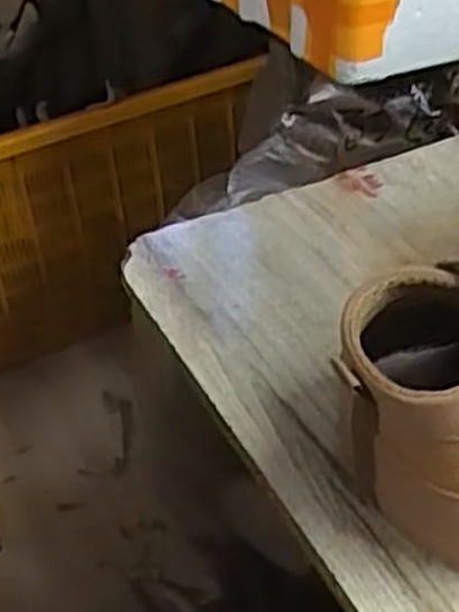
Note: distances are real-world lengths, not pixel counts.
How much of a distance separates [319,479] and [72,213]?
35.49 inches

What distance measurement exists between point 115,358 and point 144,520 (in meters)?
0.307

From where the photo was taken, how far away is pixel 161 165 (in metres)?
1.293

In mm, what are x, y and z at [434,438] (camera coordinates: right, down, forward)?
(88, 57, 369)

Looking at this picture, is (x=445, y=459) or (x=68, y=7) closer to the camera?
(x=445, y=459)

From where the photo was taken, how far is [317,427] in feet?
1.647

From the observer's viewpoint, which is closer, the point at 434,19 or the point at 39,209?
the point at 434,19

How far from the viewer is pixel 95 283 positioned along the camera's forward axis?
1.407 meters

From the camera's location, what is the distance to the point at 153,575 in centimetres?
107.5

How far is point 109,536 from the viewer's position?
1.142 metres

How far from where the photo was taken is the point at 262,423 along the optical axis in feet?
1.648

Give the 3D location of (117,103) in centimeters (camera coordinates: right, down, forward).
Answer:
(-14.9, -26.8, 119.7)

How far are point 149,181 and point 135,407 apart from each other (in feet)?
1.095

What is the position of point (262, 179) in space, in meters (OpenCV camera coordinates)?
(0.032, -0.119, 0.839)

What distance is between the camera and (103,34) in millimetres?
1170

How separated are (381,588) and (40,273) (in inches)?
39.37

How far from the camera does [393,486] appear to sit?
0.407 metres

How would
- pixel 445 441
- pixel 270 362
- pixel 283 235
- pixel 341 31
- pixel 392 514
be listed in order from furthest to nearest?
pixel 341 31
pixel 283 235
pixel 270 362
pixel 392 514
pixel 445 441

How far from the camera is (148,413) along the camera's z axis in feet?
4.201

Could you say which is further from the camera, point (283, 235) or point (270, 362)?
point (283, 235)

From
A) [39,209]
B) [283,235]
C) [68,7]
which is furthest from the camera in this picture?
[39,209]

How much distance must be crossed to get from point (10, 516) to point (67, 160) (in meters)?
0.486

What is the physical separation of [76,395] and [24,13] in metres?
0.548
